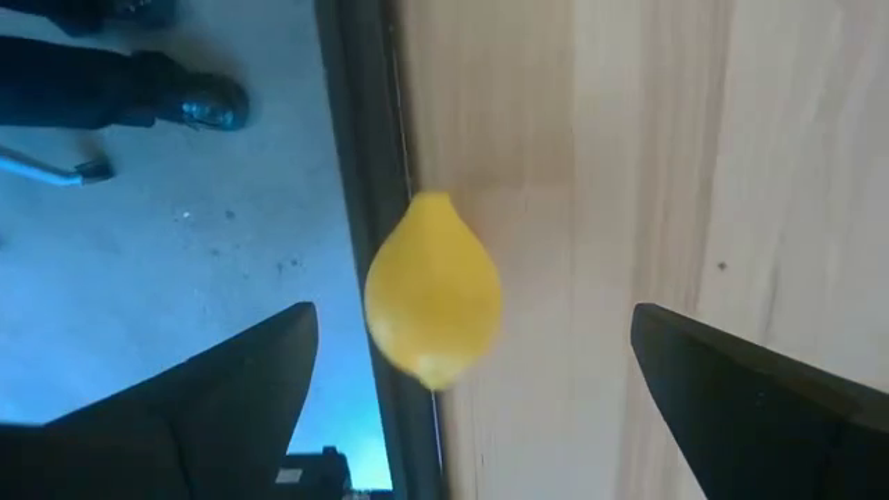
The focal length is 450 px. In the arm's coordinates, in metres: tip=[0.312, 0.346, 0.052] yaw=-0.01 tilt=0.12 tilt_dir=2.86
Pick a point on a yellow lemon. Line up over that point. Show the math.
Yellow lemon: pixel (434, 282)
Spot straight below the gripper: (491, 275)
Offset right in the image ≈ -0.018 m
Offset up in the image ≈ -0.001 m
Image right, in the arm's axes = (cos(yaw), sin(yaw)) = (cos(-0.01), sin(-0.01)) = (1.000, -0.010)
Image up, in the arm's axes = (-sin(yaw), cos(yaw)) = (0.010, 1.000)
Move = offset right * image right + offset up * image up = -0.018 * (1.000, -0.010) + (-0.001) * (0.010, 1.000) = (-0.018, -0.001) m
Goal = tip + move = (0.312, 0.346) + (-0.018, -0.001) = (0.294, 0.345) m
Distance to move = sqrt((-0.018)^2 + (-0.001)^2) = 0.018 m
Already lined up (within 0.02 m)? 0.018 < 0.02, so yes
